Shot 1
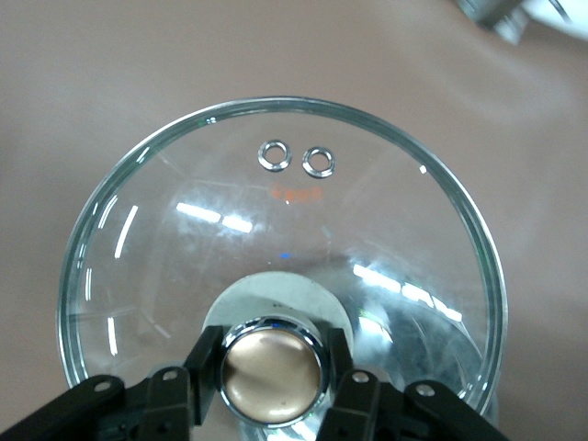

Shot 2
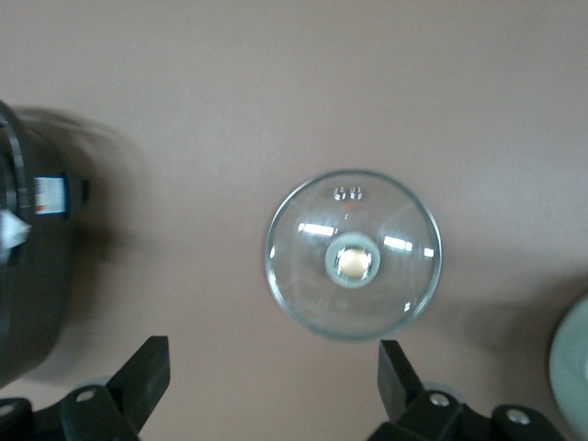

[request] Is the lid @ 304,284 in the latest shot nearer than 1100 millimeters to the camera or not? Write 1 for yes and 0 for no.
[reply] 1
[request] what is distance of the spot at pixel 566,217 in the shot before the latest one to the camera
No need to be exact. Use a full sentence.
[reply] The distance between the lens and the spot at pixel 566,217 in the shot before the latest one is 457 millimeters.
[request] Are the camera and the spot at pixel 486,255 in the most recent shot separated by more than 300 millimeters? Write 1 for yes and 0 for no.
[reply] 1
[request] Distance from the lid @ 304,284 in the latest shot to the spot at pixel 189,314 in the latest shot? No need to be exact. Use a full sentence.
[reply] The distance from the spot at pixel 189,314 in the latest shot to the lid @ 304,284 in the latest shot is 177 millimeters.
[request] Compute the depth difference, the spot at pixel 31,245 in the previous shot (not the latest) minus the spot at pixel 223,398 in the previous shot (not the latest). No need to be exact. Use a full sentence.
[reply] Behind the spot at pixel 223,398 in the previous shot (not the latest), at a greater camera distance, sits the spot at pixel 31,245 in the previous shot (not the latest), by 306 millimeters.
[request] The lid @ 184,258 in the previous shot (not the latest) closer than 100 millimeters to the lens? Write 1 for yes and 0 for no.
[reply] 0
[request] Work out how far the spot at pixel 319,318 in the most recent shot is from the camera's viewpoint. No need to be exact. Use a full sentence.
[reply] The z-distance from the camera to the spot at pixel 319,318 in the most recent shot is 511 millimeters.
